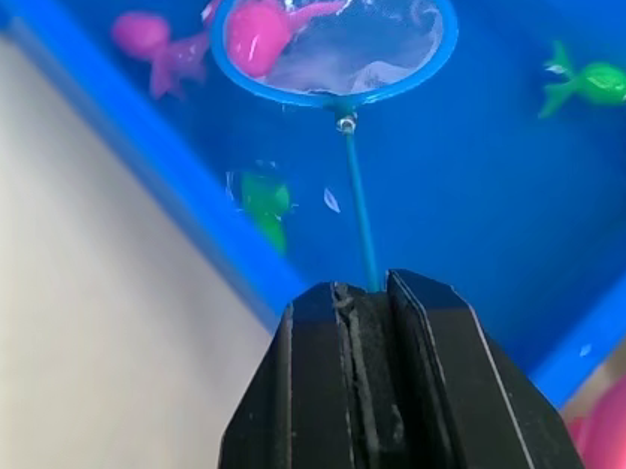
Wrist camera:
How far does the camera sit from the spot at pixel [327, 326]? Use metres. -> I'd estimate 0.072 m.
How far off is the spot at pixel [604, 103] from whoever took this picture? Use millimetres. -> 251 mm.
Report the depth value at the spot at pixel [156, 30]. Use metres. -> About 0.244 m.
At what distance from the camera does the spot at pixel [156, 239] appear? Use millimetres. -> The depth is 229 mm.
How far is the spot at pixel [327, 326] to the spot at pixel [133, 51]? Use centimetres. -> About 20.9 cm apart.
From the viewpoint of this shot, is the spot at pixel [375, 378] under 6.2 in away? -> yes
